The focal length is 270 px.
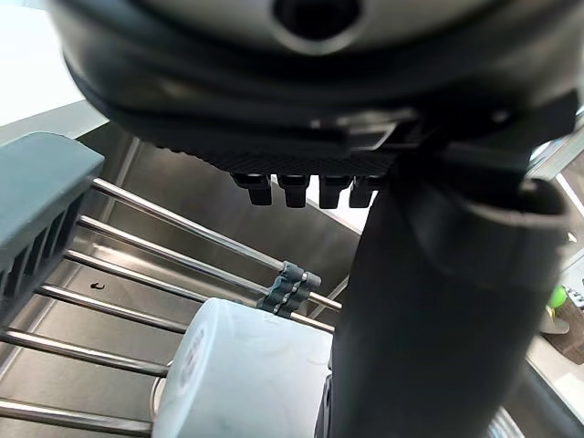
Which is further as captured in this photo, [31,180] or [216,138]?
[31,180]

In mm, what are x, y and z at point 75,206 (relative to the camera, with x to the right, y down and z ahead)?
(-138, -16, 163)

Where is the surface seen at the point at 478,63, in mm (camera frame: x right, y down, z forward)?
(25, -24, 38)

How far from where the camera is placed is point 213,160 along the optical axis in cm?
7.9

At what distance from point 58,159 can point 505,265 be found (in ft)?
0.681

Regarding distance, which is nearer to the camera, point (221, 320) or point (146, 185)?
point (221, 320)

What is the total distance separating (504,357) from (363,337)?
0.99 inches

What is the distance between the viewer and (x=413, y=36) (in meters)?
0.037

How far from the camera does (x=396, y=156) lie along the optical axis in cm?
5.8

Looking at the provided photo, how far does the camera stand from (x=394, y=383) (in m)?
0.054

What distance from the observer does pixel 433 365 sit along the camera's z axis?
4.9 centimetres

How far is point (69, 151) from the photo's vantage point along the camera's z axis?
0.530 feet

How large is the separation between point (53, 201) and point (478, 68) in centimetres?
17.5

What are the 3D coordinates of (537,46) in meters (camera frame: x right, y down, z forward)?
(0.031, -0.025, 0.036)

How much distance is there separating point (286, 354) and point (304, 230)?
0.261 m

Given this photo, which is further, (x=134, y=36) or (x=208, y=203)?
(x=208, y=203)

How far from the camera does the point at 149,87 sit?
46 millimetres

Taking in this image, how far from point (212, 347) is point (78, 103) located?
227mm

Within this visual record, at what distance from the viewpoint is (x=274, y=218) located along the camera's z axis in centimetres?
37.7

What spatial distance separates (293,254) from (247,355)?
0.899ft

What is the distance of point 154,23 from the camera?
0.124ft

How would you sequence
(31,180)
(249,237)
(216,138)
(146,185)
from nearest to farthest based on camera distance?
(216,138)
(31,180)
(146,185)
(249,237)

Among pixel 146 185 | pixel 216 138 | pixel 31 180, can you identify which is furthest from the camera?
pixel 146 185
